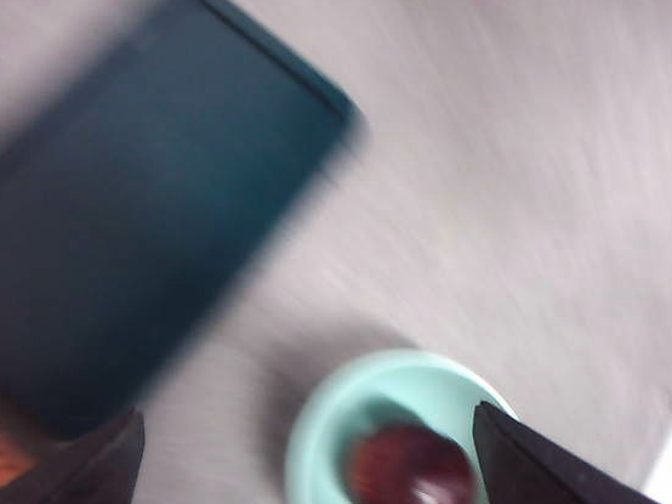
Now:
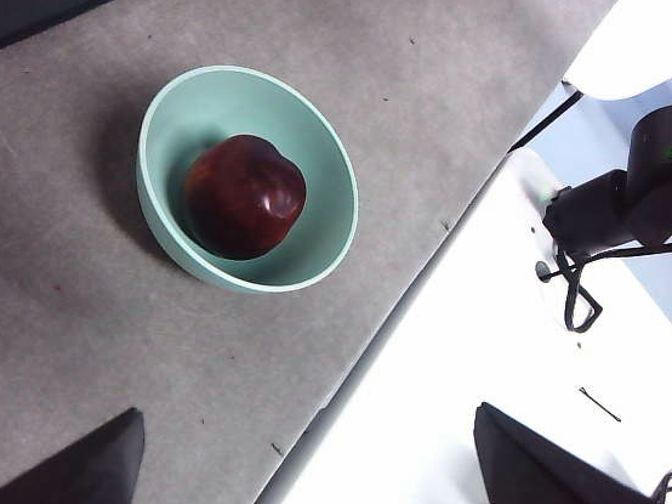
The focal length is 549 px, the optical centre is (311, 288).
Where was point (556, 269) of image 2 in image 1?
out of view
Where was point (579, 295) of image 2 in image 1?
out of view
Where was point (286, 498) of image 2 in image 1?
out of view
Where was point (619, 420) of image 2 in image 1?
out of view
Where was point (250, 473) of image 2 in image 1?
out of view
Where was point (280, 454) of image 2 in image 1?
out of view
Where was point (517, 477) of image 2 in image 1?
on the gripper
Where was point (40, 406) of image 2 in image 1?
out of view
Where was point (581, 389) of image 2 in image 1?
out of view
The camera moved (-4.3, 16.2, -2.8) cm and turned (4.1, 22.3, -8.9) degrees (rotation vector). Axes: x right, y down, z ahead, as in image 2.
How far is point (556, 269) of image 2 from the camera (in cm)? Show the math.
Match in image 1: out of view, so can't triangulate
Depth ≈ 47.5 cm
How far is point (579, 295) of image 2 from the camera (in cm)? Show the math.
Match in image 1: out of view, so can't triangulate
Depth ≈ 48.2 cm
